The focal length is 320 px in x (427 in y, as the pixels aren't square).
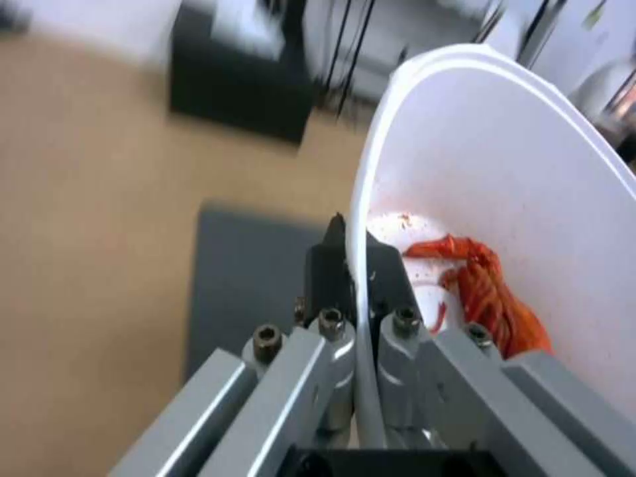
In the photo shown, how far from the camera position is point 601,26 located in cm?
288.7

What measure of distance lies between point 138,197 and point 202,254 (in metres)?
0.090

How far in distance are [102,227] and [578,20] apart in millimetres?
3911

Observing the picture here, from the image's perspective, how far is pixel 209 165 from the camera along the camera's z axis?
0.422 m

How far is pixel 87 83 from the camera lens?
0.435 meters

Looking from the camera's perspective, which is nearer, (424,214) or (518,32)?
(424,214)

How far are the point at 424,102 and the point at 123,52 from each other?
0.515m

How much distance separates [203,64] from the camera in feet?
1.379

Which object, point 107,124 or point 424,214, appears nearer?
point 424,214

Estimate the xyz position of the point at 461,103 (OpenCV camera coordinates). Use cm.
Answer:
(9.0, -6.3, 20.0)

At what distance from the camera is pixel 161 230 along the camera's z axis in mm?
337

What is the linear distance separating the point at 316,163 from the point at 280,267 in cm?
19.9

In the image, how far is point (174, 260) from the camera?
32.1 centimetres

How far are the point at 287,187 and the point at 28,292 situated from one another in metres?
0.288

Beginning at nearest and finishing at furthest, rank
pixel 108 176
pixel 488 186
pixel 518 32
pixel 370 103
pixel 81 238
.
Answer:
pixel 488 186
pixel 81 238
pixel 108 176
pixel 518 32
pixel 370 103

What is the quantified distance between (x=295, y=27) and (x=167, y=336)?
21.64 inches

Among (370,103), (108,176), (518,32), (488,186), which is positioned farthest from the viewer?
(370,103)

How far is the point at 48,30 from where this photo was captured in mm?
473

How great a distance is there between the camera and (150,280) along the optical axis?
30.0cm

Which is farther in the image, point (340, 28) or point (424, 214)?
point (340, 28)

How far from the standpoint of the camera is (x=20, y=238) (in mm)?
280

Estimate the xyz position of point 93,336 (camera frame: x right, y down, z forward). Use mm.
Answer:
(-179, 59, 255)

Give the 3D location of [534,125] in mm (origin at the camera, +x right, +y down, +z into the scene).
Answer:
(144, -56, 213)
